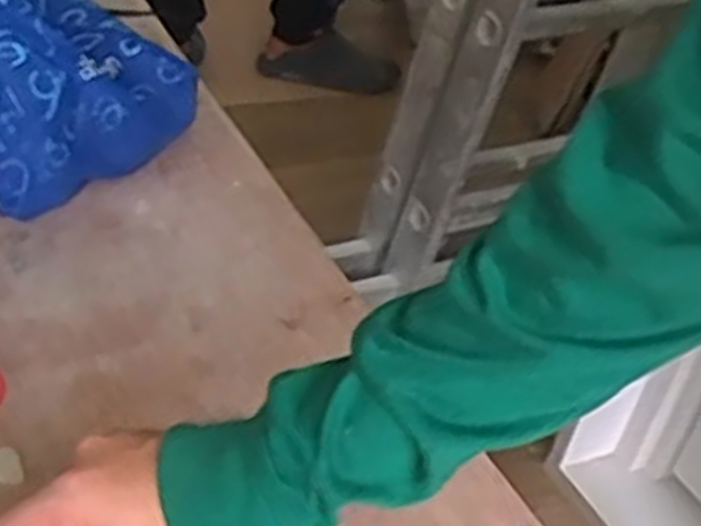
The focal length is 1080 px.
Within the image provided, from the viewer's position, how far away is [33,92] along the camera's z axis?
0.713 m

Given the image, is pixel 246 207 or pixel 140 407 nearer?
pixel 140 407

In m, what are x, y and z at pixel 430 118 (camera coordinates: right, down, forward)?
(0.091, -0.167, 1.269)

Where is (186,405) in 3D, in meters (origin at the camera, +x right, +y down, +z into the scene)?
(-0.098, 0.085, 0.638)

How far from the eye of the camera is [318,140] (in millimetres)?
1877

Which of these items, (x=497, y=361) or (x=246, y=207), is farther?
(x=246, y=207)

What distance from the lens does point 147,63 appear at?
0.814m

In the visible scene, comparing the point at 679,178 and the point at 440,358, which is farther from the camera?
the point at 440,358

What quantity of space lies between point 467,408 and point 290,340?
0.293 metres

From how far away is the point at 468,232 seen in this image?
1.501 m

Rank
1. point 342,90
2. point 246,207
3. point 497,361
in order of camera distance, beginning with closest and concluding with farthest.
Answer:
1. point 497,361
2. point 246,207
3. point 342,90

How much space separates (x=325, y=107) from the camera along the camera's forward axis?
1.969 meters

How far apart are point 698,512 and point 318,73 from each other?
3.632ft

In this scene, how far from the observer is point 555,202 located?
14.92 inches

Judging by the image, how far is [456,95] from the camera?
3.996 ft

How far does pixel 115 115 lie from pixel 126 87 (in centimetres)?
3.3

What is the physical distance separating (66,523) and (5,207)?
34.7 centimetres

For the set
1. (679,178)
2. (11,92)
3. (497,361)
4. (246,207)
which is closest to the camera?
(679,178)

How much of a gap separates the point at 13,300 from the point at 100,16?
281 mm

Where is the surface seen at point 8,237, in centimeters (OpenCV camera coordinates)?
(-23.6, -1.8, 72.7)

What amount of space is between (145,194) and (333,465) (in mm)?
427

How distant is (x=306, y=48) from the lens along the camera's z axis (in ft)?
6.548

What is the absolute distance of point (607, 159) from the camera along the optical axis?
1.231 feet
